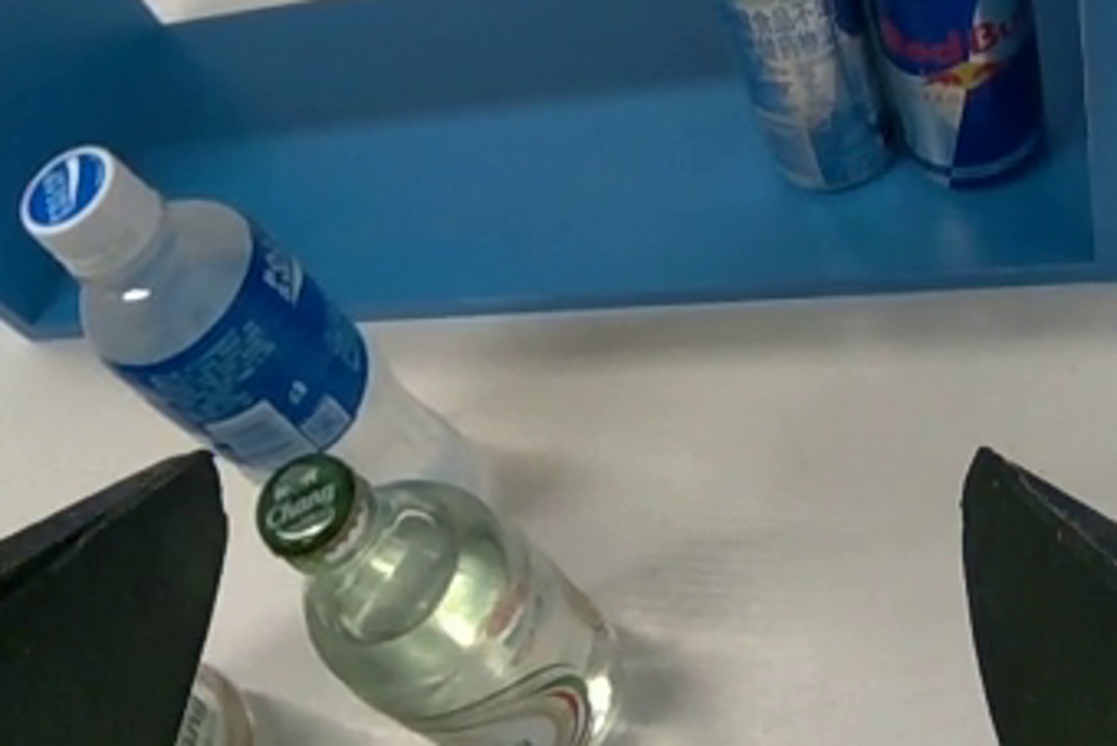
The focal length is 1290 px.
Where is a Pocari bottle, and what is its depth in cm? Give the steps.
Pixel: (198, 307)
Opposite edges: (174, 416), (311, 279)
Size in the image = √((311 − 174)² + (416 − 279)²) = 194 px
Real size ≈ 5.7 cm
Distance from the camera = focal length × real size / size in the image = 1290 × 5.7 / 194 = 37.9 cm
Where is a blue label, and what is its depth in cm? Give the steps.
Pixel: (271, 386)
Opposite edges: (197, 431), (331, 305)
Size in the image = √((331 − 197)² + (431 − 305)²) = 184 px
Real size ≈ 5.5 cm
Distance from the camera = focal length × real size / size in the image = 1290 × 5.5 / 184 = 38.6 cm
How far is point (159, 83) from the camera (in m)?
0.692
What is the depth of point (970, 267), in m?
0.471
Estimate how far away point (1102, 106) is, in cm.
38.5
